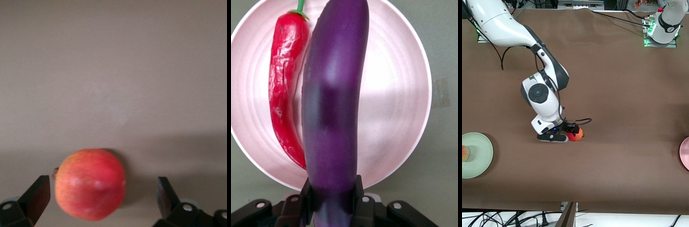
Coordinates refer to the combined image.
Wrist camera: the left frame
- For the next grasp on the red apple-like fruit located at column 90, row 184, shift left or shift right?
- Left.
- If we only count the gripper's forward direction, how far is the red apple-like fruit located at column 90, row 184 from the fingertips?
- Approximately 13 millimetres.
